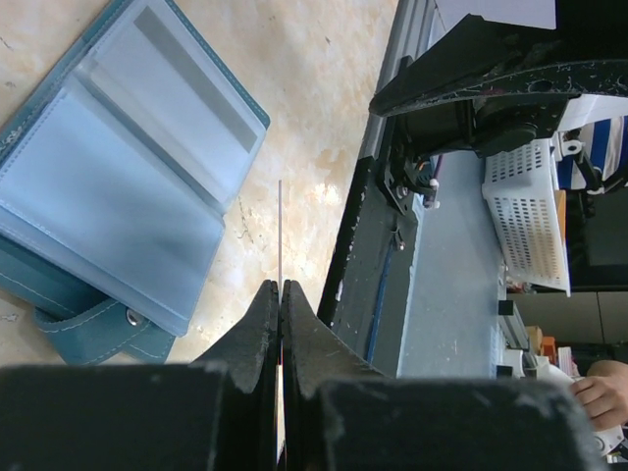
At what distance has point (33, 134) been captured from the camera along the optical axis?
13.8 cm

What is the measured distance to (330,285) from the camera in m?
0.327

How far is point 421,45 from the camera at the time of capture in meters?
0.578

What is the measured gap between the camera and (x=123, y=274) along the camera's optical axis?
16.2 cm

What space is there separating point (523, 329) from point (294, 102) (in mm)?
742

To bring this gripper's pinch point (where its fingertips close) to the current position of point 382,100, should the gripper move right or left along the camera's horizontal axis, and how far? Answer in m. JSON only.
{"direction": "right", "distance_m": 0.048}

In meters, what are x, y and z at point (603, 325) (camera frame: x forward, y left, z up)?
(4.103, -2.670, -0.830)

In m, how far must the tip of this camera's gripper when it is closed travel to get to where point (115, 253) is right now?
0.068

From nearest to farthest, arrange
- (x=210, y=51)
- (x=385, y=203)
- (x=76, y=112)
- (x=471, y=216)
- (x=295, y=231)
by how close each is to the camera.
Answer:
1. (x=76, y=112)
2. (x=210, y=51)
3. (x=295, y=231)
4. (x=385, y=203)
5. (x=471, y=216)

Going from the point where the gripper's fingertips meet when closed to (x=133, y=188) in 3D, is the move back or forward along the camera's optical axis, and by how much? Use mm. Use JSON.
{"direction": "forward", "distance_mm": 23}

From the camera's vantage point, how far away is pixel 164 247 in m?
0.180

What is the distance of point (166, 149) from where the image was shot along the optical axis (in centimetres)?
18.8

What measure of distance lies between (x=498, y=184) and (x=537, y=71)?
600 mm

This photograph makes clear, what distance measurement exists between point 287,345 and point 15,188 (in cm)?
10.9

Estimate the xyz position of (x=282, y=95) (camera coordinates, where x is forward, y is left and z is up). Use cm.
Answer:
(29.1, 2.2, 9.6)

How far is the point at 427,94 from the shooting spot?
0.220 m

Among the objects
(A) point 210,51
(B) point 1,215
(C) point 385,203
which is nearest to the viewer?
(B) point 1,215

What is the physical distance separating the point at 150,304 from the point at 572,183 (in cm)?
170.7

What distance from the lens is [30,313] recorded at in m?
0.143

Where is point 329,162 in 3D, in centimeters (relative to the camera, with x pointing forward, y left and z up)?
(33.8, -1.1, 5.8)

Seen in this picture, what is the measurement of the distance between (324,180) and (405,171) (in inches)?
5.10

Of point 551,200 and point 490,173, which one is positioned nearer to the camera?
point 551,200

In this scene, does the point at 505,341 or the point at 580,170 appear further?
the point at 580,170

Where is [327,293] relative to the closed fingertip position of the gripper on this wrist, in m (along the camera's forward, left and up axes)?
(0.175, -0.021, -0.025)

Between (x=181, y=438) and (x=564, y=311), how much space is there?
4858 millimetres

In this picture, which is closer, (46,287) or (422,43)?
(46,287)

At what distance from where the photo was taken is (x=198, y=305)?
0.211 metres
